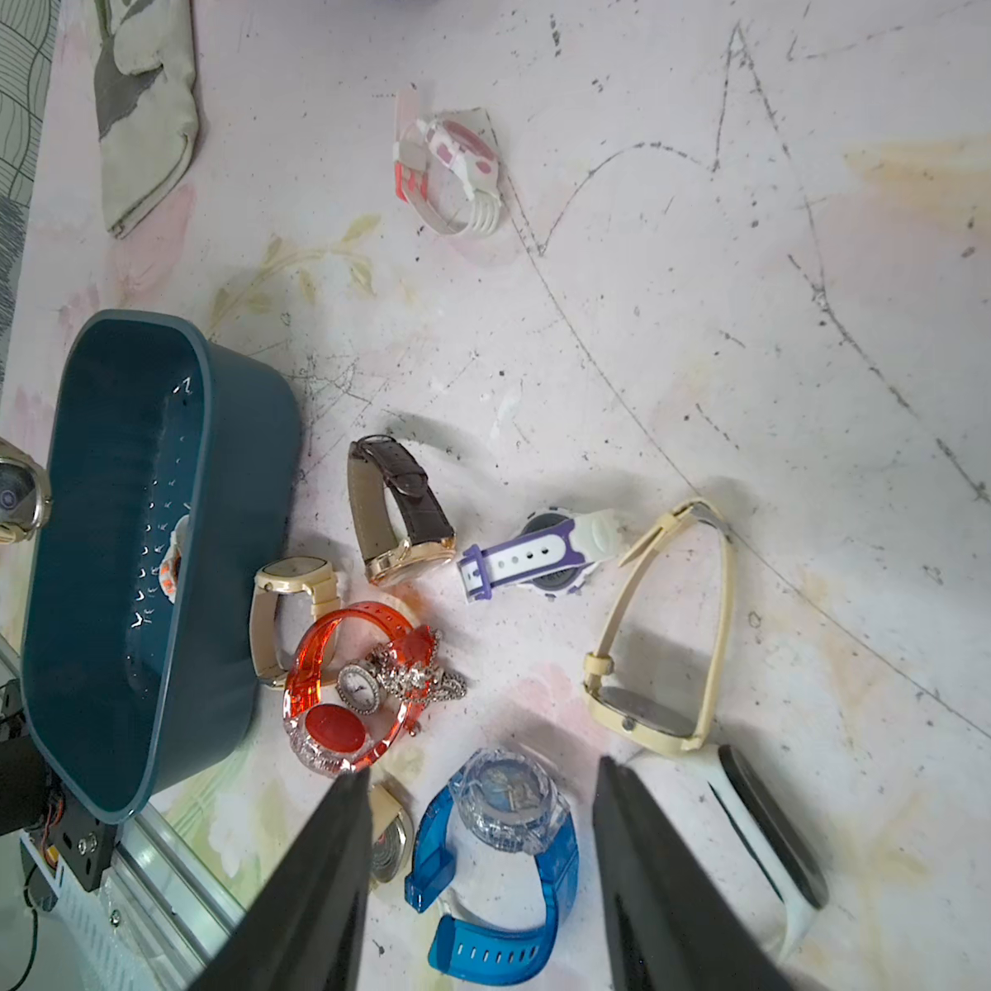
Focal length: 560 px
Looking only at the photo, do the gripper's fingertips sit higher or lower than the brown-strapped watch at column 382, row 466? Lower.
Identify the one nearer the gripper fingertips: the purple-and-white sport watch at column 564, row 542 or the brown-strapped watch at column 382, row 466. The purple-and-white sport watch.
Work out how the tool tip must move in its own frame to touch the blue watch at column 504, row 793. Right 0.9 cm, down 10.0 cm and forward 7.4 cm.
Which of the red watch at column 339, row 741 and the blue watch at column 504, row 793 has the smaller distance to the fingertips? The blue watch.
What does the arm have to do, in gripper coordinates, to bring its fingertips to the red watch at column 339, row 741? Left 6.4 cm, down 12.2 cm and forward 11.4 cm.
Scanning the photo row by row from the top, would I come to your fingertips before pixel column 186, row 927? Yes.
